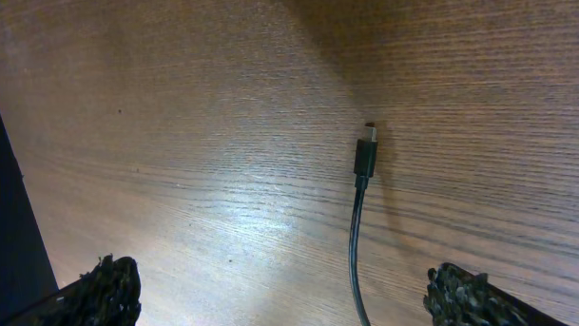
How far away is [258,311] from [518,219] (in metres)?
0.22

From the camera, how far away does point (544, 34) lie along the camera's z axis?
0.358 ft

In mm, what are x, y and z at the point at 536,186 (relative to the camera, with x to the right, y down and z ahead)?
(103, 10, 127)

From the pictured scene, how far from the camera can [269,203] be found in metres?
0.21

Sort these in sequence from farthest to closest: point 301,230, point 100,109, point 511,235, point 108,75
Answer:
point 100,109
point 108,75
point 301,230
point 511,235

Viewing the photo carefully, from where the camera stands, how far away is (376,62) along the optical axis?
0.14 meters

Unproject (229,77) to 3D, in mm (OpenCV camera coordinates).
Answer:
(-38, -54, 193)

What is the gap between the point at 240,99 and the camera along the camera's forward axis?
0.639ft

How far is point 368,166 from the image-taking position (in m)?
0.16

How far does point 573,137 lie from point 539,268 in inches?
2.43

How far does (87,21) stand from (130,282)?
253mm

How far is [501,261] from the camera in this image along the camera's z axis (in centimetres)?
14.6

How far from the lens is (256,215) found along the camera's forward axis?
22.6 cm

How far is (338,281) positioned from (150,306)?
0.32 meters

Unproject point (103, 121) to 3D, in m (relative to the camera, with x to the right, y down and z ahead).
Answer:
(-0.180, -0.041, 0.296)

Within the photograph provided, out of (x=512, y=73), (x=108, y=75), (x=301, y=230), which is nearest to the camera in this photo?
(x=512, y=73)

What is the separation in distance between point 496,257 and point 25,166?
0.61 metres

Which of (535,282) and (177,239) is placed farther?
(177,239)

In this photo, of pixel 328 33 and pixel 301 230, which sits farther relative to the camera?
pixel 301 230

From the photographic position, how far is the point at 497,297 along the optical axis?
6.8cm

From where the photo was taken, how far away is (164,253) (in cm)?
32.6

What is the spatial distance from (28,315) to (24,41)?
387 millimetres

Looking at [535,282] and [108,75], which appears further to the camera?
[108,75]
